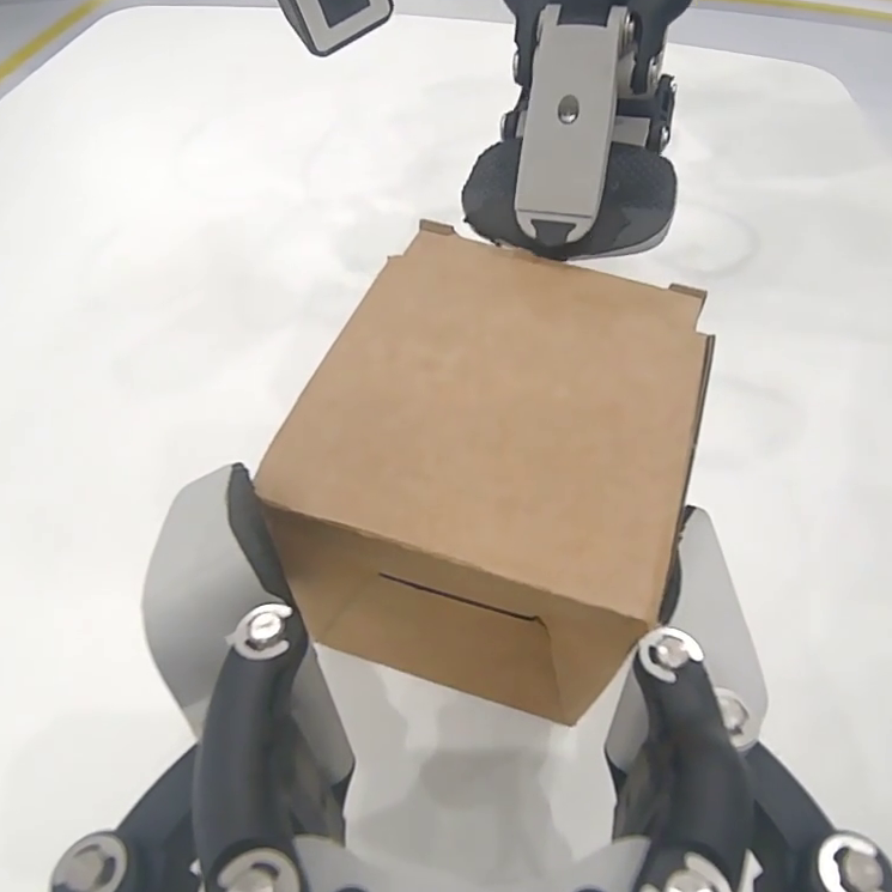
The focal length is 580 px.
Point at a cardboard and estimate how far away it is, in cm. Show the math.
Position in the image: (473, 484)
Opposite edges: (286, 419), (679, 519)
Apparent size = √((679 − 286)² + (519 − 419)²) = 406 px
Real size ≈ 8.0 cm
Depth = focal length × real size / apparent size = 580 × 8.0 / 406 = 11.4 cm
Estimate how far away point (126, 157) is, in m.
0.316
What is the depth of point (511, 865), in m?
0.145
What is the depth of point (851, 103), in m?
0.402
